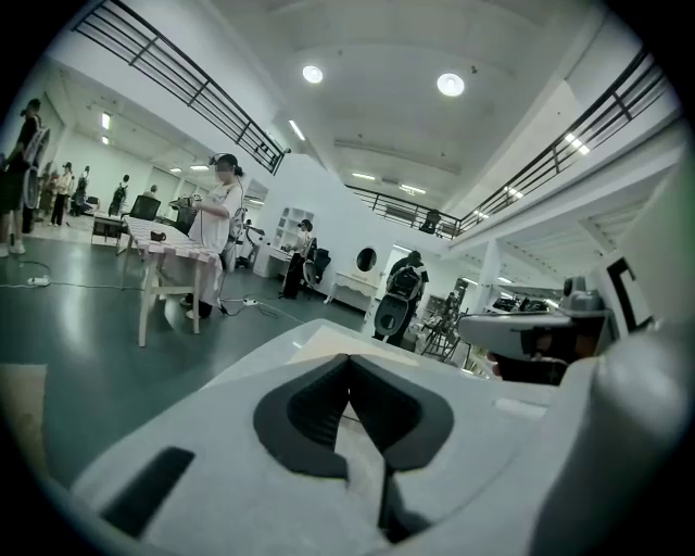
Operator: how far away is the surface at (x=266, y=204) from the camera in this shot
Options: 432 cm | 252 cm
Robot: 432 cm
Operator: how far away is the surface at (x=388, y=178) from the camera in this shot
Options: 1361 cm | 753 cm
Robot: 753 cm
Operator: how far away is the surface at (x=242, y=239) from the camera in this shot
Options: 202 cm | 355 cm
Robot: 355 cm
Operator: how far away is the surface at (x=418, y=220) from the camera in this shot
Options: 1025 cm | 537 cm
Robot: 537 cm
Operator: how far away is the surface at (x=415, y=165) from the camera in this shot
Options: 863 cm | 592 cm
Robot: 592 cm
Operator: how far away is the surface at (x=255, y=257) from the camera in this shot
Options: 378 cm | 1572 cm | 771 cm | 186 cm
Robot: 378 cm
Operator: Tell me the distance from the camera to the surface at (x=243, y=295).
Options: 2296 cm | 228 cm | 492 cm | 1063 cm
Robot: 228 cm
Operator: How far is the surface at (x=415, y=165) away from the surface at (x=388, y=178)?
Options: 182 cm | 324 cm
Robot: 182 cm
